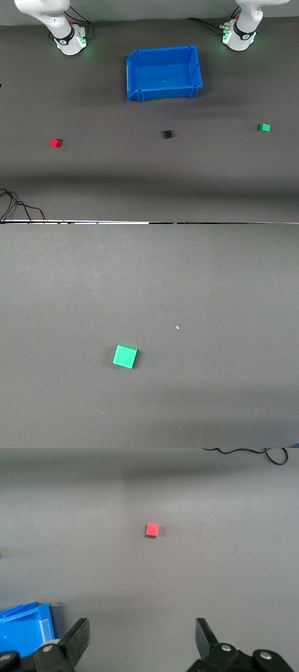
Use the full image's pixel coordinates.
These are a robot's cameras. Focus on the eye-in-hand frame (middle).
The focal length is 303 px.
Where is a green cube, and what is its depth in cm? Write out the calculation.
Location: (126, 358)
Opposite edges: (122, 366), (128, 345)
Span in the image = √((128 - 122)² + (366 - 345)²) = 22 px
Real span ≈ 4.1 cm
Depth = focal length × real span / span in the image = 303 × 4.1 / 22 = 56.5 cm
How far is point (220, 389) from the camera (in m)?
0.599
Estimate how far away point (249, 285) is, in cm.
56.4
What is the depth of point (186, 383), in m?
0.597
